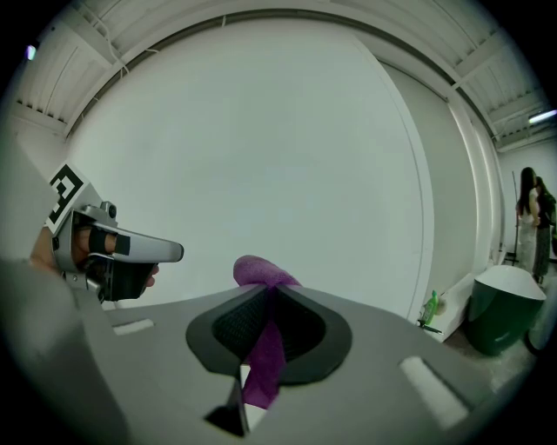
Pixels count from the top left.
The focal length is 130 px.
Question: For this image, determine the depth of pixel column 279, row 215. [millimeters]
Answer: Around 362 mm.

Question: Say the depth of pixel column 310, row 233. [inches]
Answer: Around 14.4 in.

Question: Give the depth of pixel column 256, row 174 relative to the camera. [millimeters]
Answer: Around 361 mm.

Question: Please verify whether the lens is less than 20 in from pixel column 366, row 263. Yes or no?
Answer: Yes.

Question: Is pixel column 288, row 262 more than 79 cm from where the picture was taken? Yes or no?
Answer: No.

